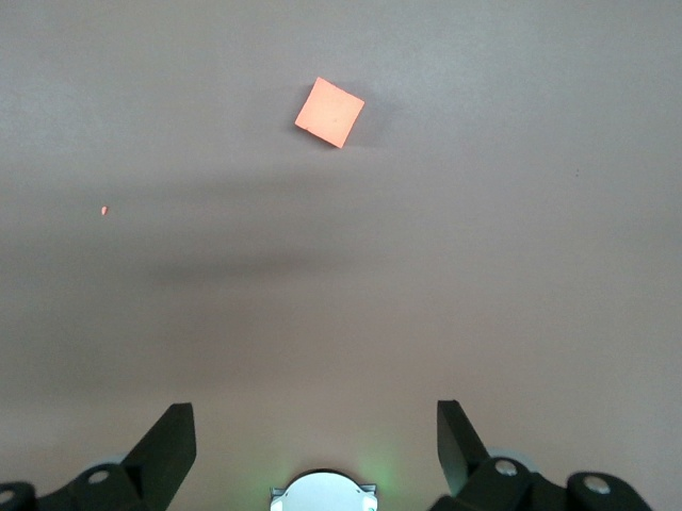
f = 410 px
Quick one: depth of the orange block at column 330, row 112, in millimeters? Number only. 478
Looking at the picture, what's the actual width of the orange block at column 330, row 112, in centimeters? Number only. 5.8
